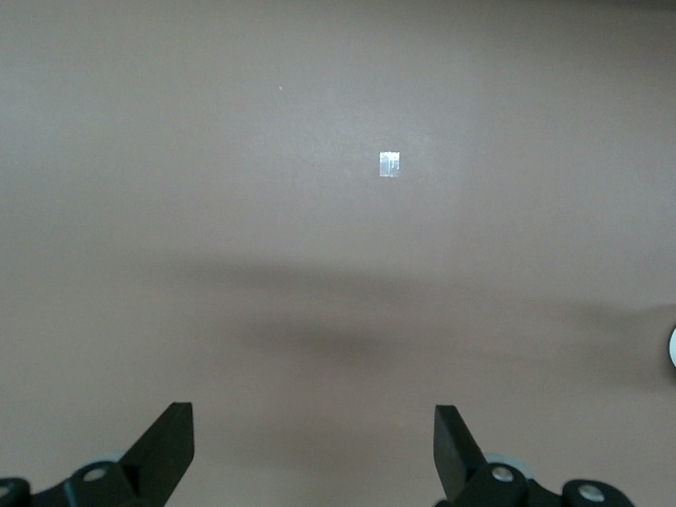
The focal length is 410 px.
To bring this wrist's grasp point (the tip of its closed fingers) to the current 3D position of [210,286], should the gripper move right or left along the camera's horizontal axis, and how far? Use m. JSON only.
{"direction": "left", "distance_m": 0.162}

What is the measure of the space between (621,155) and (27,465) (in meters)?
0.91

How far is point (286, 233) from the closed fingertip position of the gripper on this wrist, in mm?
380

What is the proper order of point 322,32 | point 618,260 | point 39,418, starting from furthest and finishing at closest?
point 39,418 > point 618,260 > point 322,32

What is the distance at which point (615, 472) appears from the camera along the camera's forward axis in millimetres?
588

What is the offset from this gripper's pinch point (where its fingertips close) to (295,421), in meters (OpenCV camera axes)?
(-0.054, 0.167, 0.407)

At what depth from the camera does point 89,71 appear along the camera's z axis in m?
0.49

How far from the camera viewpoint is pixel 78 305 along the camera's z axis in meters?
0.54

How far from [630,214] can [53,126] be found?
73.9 centimetres

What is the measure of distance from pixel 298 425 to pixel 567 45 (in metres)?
0.60

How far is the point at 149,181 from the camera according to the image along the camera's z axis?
51.5cm

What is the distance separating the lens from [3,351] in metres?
0.55

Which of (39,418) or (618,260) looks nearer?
(618,260)

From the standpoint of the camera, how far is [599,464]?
58.6 cm

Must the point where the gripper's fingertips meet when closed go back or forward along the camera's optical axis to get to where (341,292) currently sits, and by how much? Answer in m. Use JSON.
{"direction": "forward", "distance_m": 0.377}

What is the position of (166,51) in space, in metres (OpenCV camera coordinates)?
(-0.210, -0.249, 0.488)

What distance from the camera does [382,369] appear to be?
1.836 feet

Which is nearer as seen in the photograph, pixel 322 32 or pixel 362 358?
pixel 322 32

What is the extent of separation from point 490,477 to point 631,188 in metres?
0.55

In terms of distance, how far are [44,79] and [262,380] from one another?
0.47 m

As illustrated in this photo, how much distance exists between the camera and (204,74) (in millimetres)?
493

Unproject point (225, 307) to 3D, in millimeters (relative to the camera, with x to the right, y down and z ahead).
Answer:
(-154, 66, 544)

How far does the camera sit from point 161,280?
53.8 cm

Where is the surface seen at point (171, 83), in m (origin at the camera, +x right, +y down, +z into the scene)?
(-0.206, -0.212, 0.494)

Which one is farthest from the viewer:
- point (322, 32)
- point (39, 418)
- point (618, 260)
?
point (39, 418)

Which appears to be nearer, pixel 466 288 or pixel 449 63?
pixel 449 63

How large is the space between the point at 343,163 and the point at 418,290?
192mm
